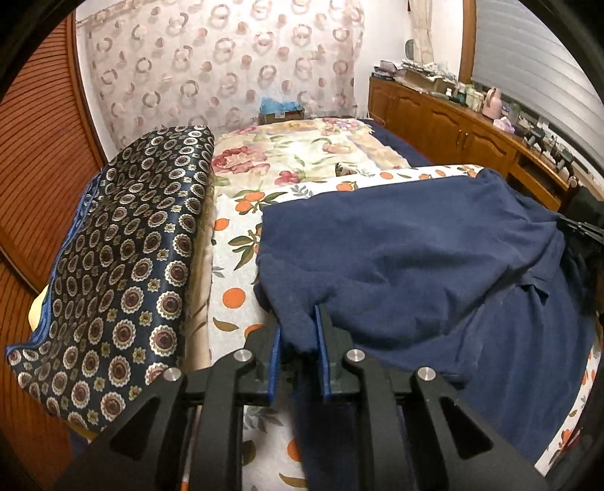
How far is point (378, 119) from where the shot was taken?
1872 mm

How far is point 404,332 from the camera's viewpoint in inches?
5.61

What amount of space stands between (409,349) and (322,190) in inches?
8.39

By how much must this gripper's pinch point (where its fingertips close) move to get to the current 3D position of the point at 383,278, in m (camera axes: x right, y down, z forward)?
(0.065, -0.013, 0.041)

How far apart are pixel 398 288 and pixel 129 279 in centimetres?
18.4

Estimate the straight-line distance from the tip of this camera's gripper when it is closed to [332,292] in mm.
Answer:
31

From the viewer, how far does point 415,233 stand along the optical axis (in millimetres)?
200

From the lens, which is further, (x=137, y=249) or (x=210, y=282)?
(x=210, y=282)

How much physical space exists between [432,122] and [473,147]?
40.0 centimetres

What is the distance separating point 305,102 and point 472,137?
1364 mm

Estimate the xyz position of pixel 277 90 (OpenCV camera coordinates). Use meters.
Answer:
(-0.192, -1.323, 1.586)

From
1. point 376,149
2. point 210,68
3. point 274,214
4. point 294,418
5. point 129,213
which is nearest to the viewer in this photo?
point 294,418

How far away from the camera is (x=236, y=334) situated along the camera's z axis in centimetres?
17.1

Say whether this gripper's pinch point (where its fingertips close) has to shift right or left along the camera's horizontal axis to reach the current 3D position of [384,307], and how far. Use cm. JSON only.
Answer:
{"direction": "right", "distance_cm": 6.0}

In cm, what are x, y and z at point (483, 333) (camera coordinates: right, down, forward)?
(15.8, 7.1, 14.4)

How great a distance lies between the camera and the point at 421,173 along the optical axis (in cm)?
32.3

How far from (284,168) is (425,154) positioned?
1.25m

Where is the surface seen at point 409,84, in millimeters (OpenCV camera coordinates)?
(849, -1292, 1309)

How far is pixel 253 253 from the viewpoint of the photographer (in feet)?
0.74

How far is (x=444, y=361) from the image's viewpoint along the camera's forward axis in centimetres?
13.2

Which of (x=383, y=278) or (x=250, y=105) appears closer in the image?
(x=383, y=278)

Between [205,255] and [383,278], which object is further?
[205,255]

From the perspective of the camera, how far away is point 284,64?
1434 mm

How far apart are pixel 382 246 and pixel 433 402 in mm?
152

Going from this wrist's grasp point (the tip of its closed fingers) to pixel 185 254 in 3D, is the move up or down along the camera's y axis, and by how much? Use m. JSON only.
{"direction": "up", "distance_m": 0.032}

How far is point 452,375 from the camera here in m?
0.12

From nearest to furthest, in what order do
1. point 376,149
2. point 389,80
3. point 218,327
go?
point 218,327 → point 376,149 → point 389,80
